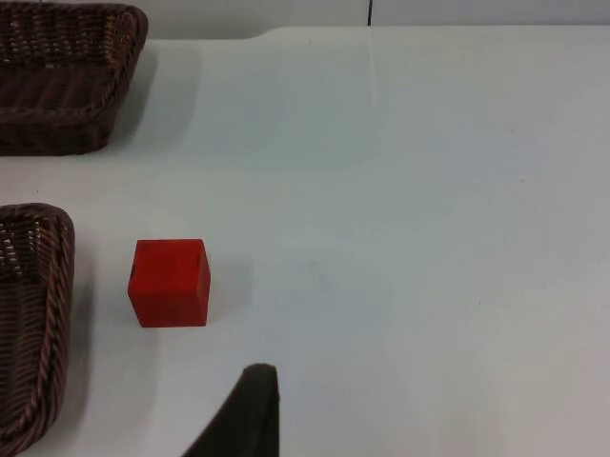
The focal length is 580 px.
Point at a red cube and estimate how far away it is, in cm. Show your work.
Position in the image: (168, 292)
Endpoints: (169, 240), (169, 326)
Apparent span = 326 - 240 = 86 px
True span ≈ 6.5 cm
Depth = focal length · true span / apparent span = 580 · 6.5 / 86 = 43.8 cm
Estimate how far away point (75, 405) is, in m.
0.403
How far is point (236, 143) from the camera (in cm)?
58.1
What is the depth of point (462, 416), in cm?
39.4
